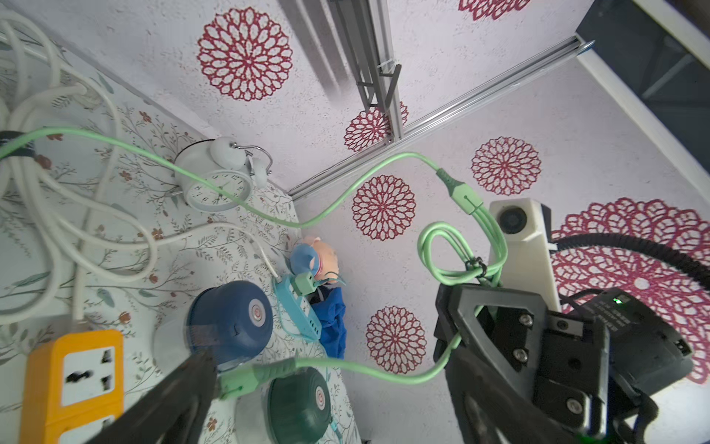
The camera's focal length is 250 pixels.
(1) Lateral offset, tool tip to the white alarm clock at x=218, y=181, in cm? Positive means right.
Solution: -17.1
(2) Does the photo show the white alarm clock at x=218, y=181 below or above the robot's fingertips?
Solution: above
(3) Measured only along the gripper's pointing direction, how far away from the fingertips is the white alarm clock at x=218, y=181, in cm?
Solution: 28.2
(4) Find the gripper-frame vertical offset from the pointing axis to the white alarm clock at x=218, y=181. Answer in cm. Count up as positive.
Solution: -2.7
